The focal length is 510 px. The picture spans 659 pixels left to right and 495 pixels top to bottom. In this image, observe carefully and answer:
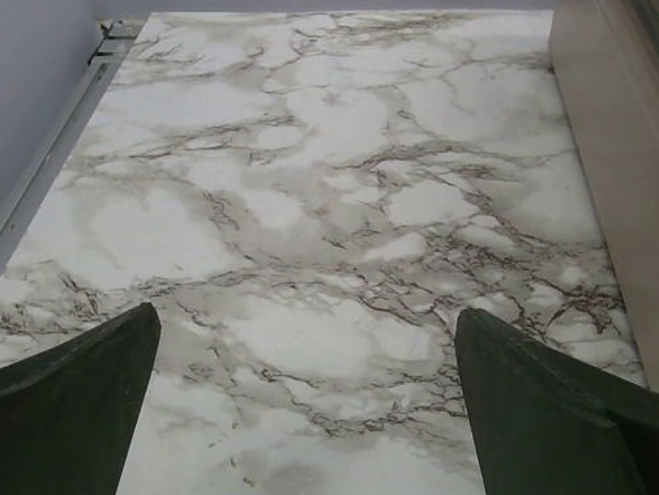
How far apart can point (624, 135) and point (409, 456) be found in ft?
0.655

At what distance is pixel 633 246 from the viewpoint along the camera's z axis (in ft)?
0.860

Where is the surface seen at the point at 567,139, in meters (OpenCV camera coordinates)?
(0.173, -0.079, 0.372)

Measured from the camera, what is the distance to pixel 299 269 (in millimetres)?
309

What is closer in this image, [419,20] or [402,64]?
[402,64]

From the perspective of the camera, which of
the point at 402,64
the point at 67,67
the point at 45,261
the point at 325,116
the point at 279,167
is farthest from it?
the point at 67,67

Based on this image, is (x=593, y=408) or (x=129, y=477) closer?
(x=593, y=408)

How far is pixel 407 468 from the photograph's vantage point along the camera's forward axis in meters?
0.235

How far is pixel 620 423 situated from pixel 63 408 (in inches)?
3.73

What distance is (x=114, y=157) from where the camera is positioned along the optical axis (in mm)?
379

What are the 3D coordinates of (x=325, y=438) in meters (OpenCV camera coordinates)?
(-0.002, 0.092, 0.245)

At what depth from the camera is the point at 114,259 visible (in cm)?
31.9

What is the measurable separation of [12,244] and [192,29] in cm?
26.7

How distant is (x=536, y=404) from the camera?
0.303 feet

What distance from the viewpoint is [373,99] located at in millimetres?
410

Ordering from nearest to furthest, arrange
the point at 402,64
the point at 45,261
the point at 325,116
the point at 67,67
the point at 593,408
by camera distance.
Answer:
the point at 593,408 → the point at 45,261 → the point at 325,116 → the point at 402,64 → the point at 67,67

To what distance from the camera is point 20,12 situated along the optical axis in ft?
1.360

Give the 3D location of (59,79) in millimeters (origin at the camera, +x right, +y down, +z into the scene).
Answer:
(-246, -153, 465)

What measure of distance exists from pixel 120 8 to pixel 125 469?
0.466 m

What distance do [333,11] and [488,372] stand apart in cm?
47.3

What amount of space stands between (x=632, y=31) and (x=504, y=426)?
23.1 centimetres

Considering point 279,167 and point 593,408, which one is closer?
point 593,408

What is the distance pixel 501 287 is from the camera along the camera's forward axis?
0.968 ft
